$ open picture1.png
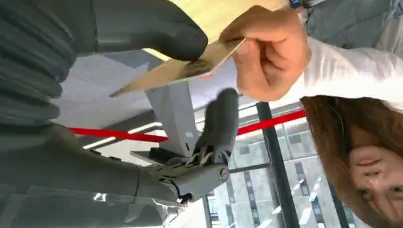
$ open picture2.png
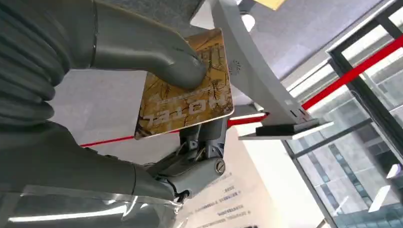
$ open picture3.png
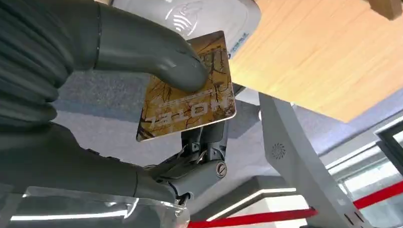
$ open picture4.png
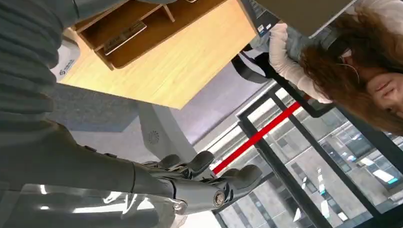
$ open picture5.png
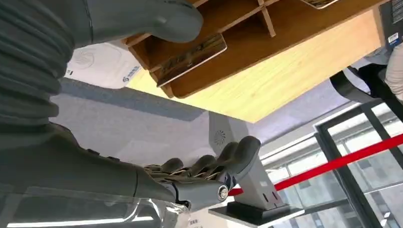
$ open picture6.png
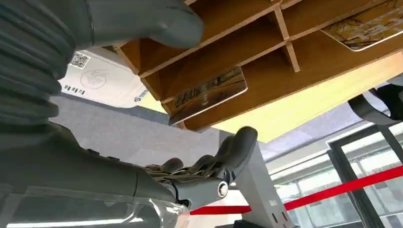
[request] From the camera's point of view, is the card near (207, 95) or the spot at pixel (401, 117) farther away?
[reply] spot at pixel (401, 117)
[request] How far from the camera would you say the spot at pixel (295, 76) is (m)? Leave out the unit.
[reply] 0.16
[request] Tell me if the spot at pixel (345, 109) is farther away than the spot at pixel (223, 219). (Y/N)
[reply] N
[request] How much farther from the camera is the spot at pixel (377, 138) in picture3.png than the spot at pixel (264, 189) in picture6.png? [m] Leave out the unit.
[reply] 1.21
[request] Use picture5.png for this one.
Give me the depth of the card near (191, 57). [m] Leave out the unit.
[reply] 0.16
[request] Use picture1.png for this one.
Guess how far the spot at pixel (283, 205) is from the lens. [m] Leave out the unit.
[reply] 2.63
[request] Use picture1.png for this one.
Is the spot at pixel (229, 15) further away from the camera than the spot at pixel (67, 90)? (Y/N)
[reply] N
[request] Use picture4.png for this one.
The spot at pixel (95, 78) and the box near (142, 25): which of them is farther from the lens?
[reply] spot at pixel (95, 78)
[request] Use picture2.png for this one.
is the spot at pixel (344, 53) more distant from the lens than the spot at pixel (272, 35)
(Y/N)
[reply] Y
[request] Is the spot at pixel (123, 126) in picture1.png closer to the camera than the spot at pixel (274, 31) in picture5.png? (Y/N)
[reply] N
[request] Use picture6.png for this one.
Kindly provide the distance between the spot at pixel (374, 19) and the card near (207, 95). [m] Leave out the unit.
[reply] 0.11
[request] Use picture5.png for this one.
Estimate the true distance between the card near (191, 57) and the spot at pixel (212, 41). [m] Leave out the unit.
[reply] 0.02
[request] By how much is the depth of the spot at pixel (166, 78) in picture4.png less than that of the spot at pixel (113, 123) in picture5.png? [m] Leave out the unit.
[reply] 1.21
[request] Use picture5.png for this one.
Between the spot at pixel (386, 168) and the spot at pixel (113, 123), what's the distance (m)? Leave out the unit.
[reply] 2.88
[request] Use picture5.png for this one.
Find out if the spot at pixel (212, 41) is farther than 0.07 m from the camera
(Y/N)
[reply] Y
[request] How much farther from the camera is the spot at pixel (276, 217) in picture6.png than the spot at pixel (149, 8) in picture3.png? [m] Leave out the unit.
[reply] 0.85
